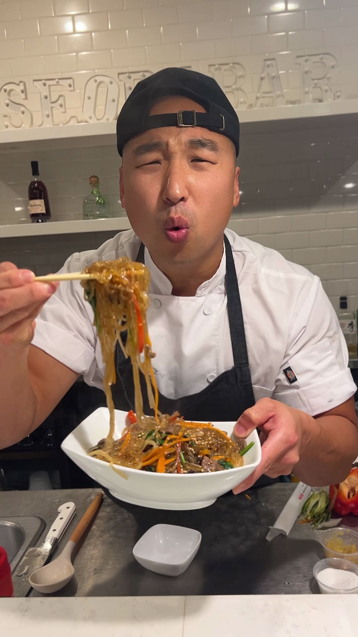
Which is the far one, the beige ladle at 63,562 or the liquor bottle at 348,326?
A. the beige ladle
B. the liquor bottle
B. the liquor bottle
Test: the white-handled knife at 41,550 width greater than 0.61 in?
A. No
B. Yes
B. Yes
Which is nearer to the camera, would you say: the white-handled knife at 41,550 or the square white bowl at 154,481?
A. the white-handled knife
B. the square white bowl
B. the square white bowl
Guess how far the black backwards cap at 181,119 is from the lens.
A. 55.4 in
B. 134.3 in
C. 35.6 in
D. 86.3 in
C. 35.6 in
